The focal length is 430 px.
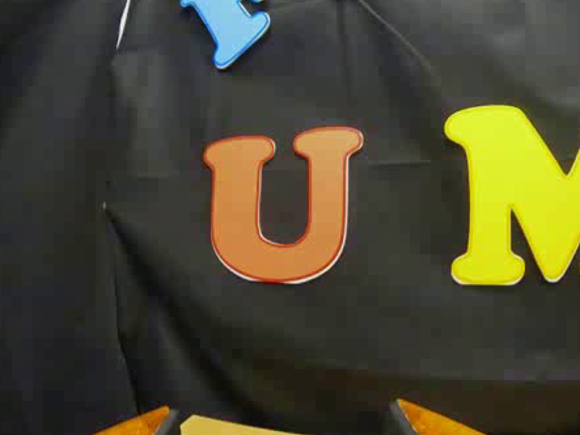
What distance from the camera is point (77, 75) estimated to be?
0.883m

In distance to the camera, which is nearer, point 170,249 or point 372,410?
point 372,410

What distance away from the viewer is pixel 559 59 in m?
0.470

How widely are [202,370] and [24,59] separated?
3.022 ft

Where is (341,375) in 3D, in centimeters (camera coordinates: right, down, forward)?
(8.5, 29.5, 64.3)

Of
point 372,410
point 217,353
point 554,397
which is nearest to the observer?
point 554,397

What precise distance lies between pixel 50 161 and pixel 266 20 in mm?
587

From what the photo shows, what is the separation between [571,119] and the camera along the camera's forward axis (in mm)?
469

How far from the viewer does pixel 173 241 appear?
2.723ft

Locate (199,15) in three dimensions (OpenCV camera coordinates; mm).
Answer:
(-207, -538, 855)

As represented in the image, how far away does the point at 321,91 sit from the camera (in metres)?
0.700

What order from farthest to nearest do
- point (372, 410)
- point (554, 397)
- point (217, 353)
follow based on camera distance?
point (217, 353) → point (372, 410) → point (554, 397)

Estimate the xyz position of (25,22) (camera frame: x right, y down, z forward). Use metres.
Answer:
(-0.650, -0.561, 0.780)

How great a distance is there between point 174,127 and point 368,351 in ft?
2.107

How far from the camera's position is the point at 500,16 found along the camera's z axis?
1.681ft

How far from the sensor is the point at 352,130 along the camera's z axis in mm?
664

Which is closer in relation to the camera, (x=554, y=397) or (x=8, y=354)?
(x=554, y=397)

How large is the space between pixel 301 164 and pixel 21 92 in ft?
2.254

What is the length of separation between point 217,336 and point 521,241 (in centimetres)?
56.6

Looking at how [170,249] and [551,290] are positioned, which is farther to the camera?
[170,249]

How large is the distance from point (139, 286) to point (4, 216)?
360mm

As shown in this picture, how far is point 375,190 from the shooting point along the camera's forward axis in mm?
639

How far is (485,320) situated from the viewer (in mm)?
545
